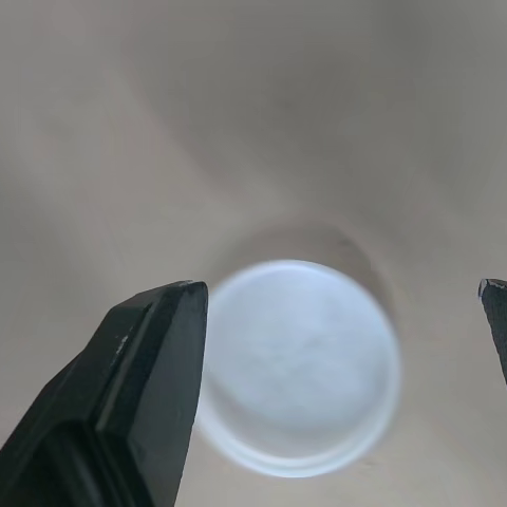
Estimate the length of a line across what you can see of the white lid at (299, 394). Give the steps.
Actual size ≈ 6.6 cm
Edge pixels: (291, 476), (313, 263)
Size in the image = √((313 - 291)² + (476 - 263)²) = 214 px
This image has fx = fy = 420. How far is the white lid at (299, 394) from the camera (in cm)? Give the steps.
Distance from the camera = focal length × actual size / size in the image = 420 × 6.6 / 214 = 13.0 cm
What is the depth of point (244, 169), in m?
0.143
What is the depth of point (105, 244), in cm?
14.1
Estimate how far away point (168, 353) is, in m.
0.070
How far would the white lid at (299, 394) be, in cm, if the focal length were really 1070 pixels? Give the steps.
Distance from the camera = focal length × actual size / size in the image = 1070 × 6.6 / 214 = 33.0 cm
